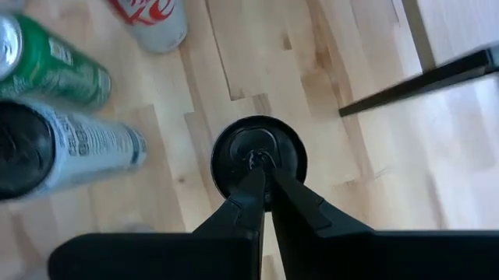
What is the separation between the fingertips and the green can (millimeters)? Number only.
188
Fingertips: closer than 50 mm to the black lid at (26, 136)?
Nope
